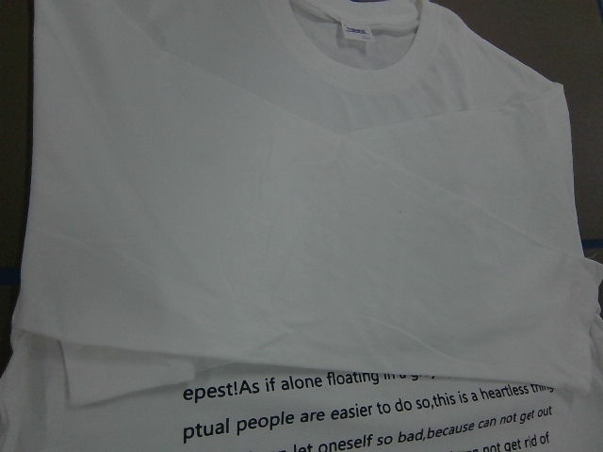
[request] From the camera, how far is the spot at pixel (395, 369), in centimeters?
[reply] ~33.4 centimeters
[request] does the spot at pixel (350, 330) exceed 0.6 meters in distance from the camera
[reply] no
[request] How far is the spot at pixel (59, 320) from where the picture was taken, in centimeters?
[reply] ~25.1 centimeters
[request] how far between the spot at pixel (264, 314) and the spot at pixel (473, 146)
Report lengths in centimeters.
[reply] ~26.8 centimeters
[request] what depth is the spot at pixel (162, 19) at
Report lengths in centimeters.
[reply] ~33.2 centimeters
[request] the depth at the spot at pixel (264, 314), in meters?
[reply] ~0.301 meters
